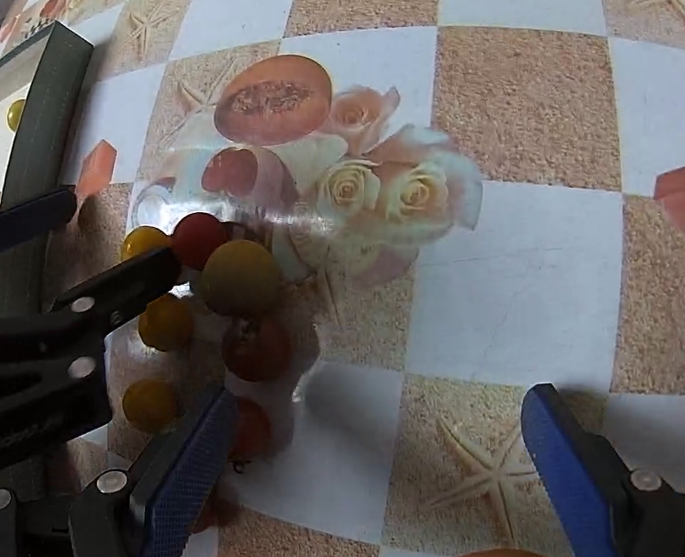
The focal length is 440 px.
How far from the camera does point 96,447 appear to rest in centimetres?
17.8

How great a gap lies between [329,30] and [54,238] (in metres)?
0.176

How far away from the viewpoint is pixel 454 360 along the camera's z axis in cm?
13.1

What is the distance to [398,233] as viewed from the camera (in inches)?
5.57

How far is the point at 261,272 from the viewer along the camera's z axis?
0.138 meters

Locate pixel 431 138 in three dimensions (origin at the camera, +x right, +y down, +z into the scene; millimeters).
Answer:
(30, -47, 141)

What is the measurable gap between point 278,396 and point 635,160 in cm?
14.6

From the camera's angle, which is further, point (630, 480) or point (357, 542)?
point (357, 542)

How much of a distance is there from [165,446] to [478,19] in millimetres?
170

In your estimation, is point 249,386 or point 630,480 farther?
point 249,386

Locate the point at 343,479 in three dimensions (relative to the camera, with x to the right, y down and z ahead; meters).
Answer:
(-0.001, 0.068, 0.138)

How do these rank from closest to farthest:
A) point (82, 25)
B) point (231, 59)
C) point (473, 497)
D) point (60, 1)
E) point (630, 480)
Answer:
1. point (630, 480)
2. point (473, 497)
3. point (231, 59)
4. point (82, 25)
5. point (60, 1)

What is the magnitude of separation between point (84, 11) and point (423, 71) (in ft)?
0.869

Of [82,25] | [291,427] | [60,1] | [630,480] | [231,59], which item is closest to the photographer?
[630,480]

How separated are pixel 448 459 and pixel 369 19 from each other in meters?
0.165

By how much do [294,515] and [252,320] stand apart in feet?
0.236

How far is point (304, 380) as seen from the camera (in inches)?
5.77

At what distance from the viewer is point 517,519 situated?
0.386 feet

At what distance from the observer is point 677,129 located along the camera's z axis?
11.3 centimetres

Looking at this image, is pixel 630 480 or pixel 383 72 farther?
pixel 383 72

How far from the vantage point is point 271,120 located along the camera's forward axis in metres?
0.163

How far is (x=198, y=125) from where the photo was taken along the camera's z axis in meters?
0.176

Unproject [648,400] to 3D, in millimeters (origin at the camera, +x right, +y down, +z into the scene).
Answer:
(94, 38, 109)
